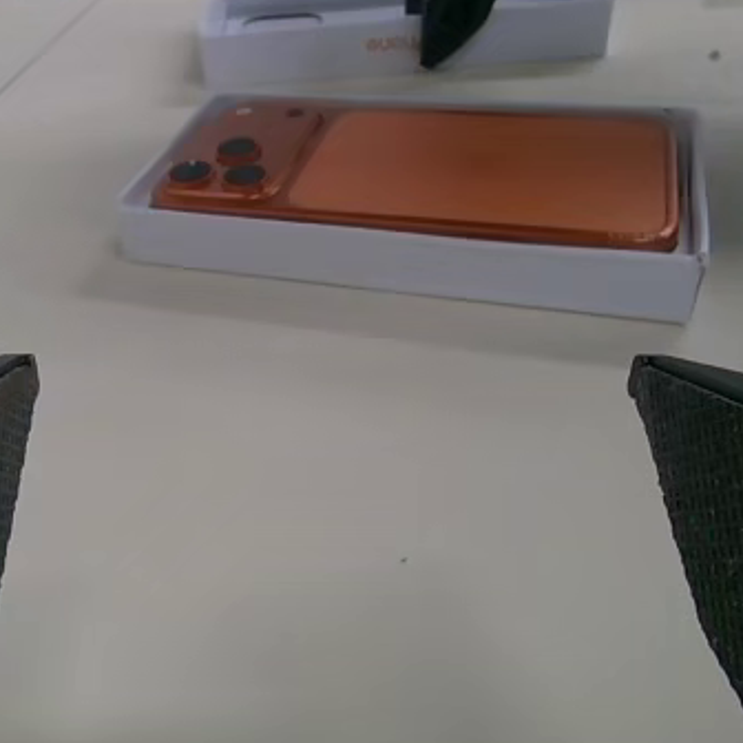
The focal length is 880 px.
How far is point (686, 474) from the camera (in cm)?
9.1
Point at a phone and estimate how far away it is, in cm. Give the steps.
Location: (370, 160)
Endpoints: (173, 154), (679, 184)
Apparent size = sqrt((679 - 173)**2 + (184 - 154)**2) = 507 px
Actual size ~ 16.3 cm
Distance from the camera = focal length * actual size / apparent size = 880 * 16.3 / 507 = 28.3 cm
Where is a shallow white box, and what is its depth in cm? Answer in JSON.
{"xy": [655, 286], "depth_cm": 23.6}
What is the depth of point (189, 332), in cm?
26.4
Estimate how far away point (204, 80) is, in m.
0.421
